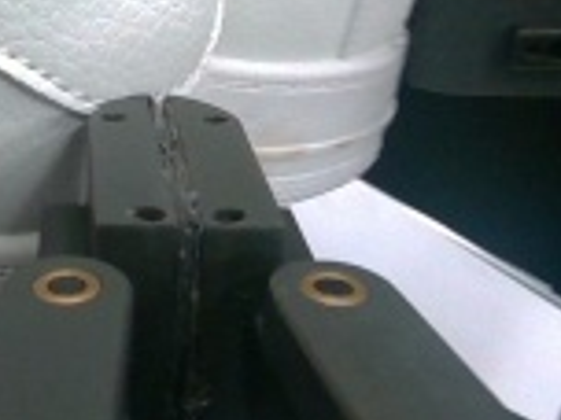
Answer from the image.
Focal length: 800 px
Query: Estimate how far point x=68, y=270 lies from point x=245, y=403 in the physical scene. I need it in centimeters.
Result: 2.6 cm
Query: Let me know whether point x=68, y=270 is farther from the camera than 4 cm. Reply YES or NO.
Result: YES
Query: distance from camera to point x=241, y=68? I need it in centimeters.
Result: 16.2 cm
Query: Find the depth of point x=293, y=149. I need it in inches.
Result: 7.0 in
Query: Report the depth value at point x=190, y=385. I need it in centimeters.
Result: 8.9 cm
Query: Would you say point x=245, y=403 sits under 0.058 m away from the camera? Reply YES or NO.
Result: NO
